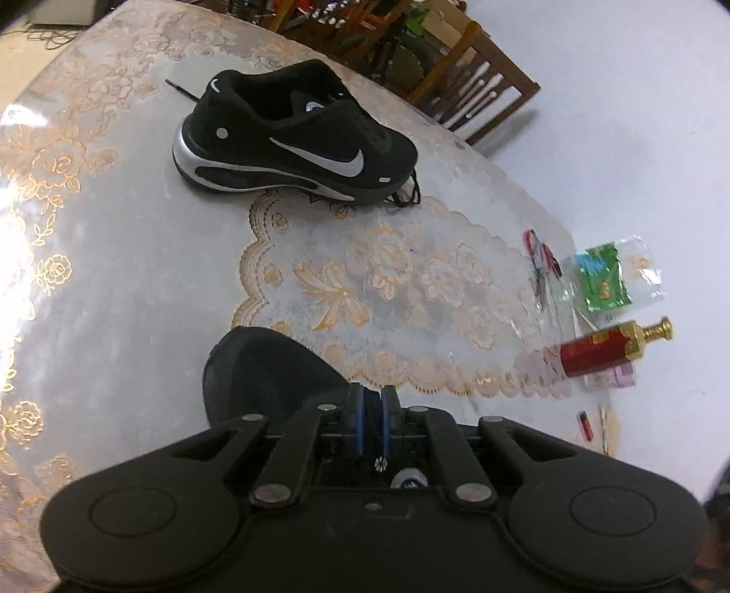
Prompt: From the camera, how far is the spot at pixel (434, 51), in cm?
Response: 127.2 cm

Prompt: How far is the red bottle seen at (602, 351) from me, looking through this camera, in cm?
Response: 55.4 cm

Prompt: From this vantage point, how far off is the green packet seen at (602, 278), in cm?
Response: 83.3 cm

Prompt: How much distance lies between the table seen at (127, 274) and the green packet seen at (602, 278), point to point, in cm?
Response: 106.5 cm

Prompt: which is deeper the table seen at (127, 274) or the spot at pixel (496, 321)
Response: The spot at pixel (496, 321)

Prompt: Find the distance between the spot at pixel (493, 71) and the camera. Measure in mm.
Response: 948 mm

